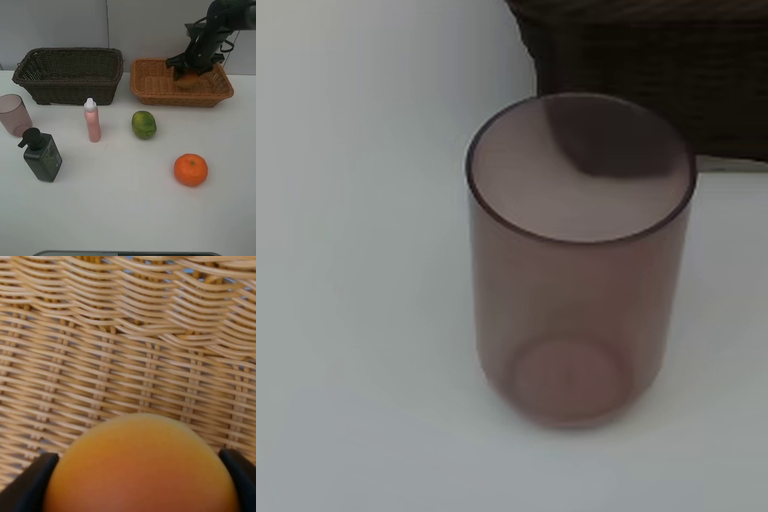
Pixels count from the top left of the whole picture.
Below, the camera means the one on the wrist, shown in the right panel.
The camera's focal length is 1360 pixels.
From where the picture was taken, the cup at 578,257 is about 39.5 cm away.
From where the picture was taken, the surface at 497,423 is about 46.4 cm away.
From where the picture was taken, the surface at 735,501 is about 44.2 cm away.
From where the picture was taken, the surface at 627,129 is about 42.8 cm away.
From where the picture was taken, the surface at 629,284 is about 40.8 cm away.
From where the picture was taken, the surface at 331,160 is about 55.4 cm away.
